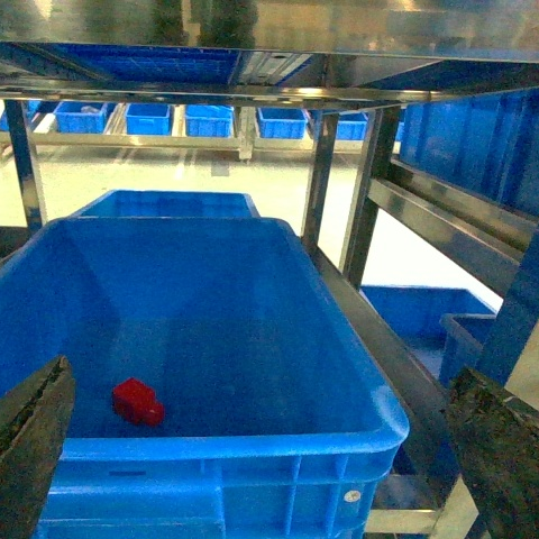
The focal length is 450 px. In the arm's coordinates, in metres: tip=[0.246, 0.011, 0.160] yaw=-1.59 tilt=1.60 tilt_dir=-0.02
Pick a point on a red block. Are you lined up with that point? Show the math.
Red block: pixel (137, 400)
Where the gripper would land if lowered straight down: below the image
Offset right in the image ≈ -0.091 m
Offset up in the image ≈ 0.277 m
Image right, in the arm's axes = (cos(yaw), sin(yaw)) = (cos(-1.59), sin(-1.59)) = (-0.019, -1.000)
Image up, in the arm's axes = (-sin(yaw), cos(yaw)) = (1.000, -0.019)
Move = offset right × image right + offset up × image up = -0.091 × (-0.019, -1.000) + 0.277 × (1.000, -0.019) = (0.279, 0.086) m
Target = tip + move = (0.246, 0.011) + (0.279, 0.086) = (0.525, 0.097) m
Length of the move = √(0.279² + 0.086²) = 0.292 m
Lined up (within 0.02 m)? 0.292 ≥ 0.02, so no
